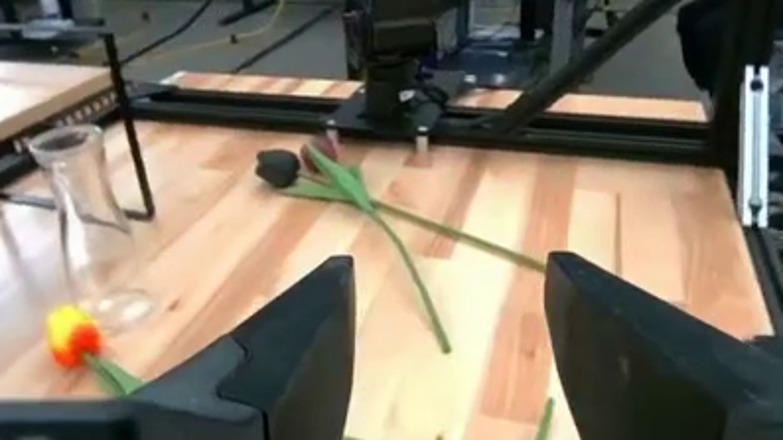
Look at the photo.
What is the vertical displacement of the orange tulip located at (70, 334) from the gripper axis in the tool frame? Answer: Down: 18.6 cm
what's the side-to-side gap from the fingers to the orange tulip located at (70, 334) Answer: Left: 22.6 cm
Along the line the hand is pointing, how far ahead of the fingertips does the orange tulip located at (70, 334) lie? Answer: 25.6 cm
